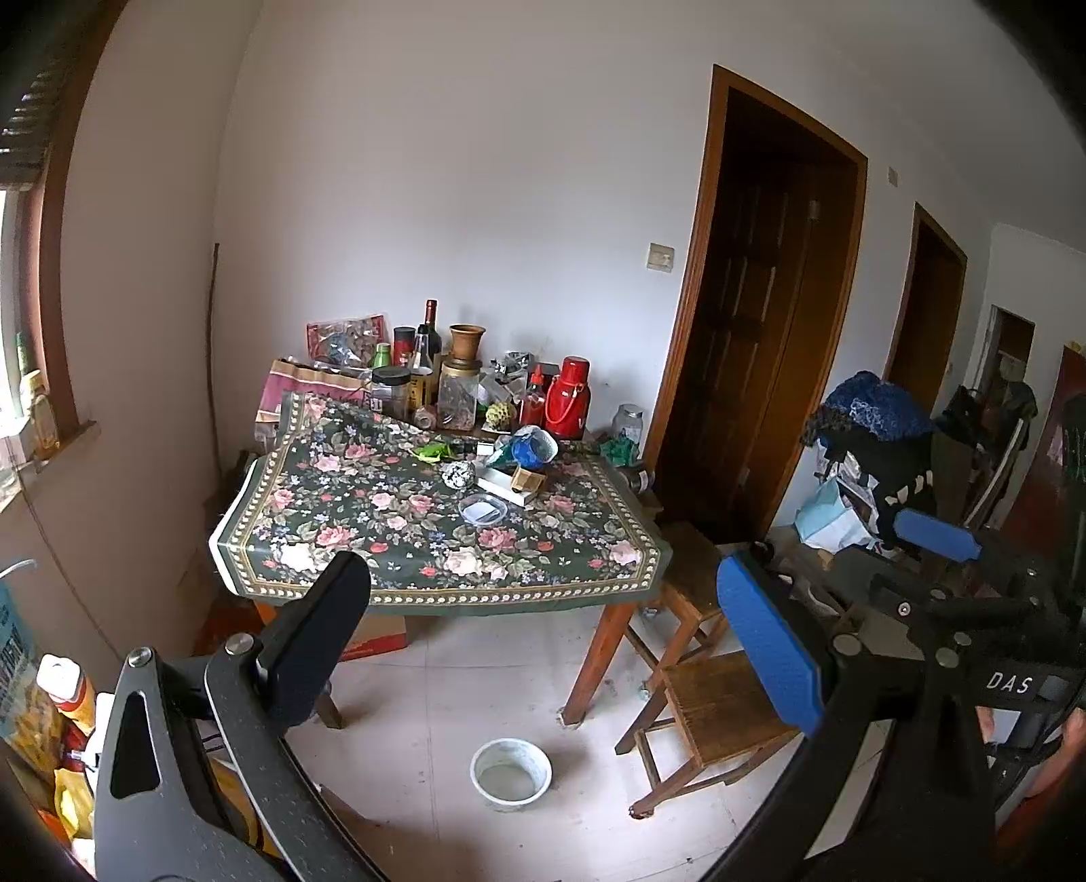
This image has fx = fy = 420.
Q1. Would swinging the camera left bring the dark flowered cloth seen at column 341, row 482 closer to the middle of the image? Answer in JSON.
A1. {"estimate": "yes"}

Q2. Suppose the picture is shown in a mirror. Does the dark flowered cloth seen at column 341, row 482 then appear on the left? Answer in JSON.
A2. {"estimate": "no"}

